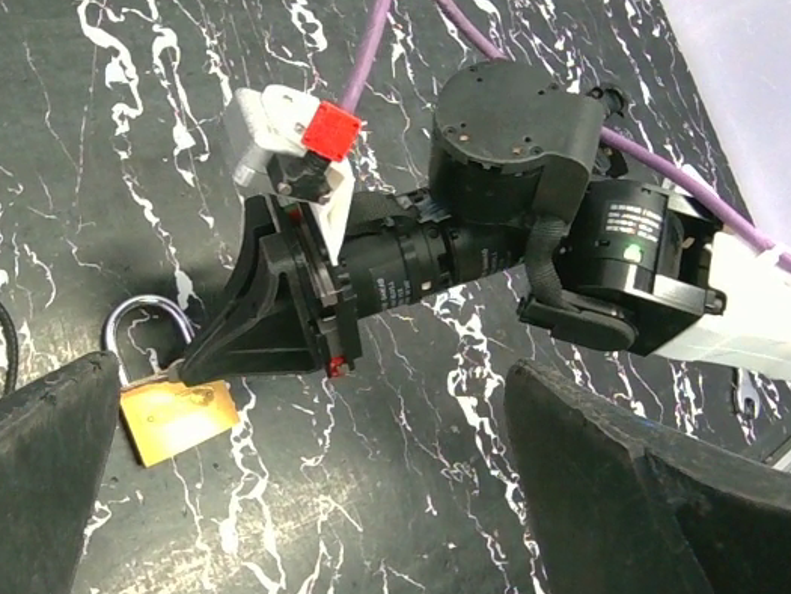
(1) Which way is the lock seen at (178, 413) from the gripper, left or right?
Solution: Left.
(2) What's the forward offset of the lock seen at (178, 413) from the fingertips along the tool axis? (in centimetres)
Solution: 11.6 centimetres from the fingertips.
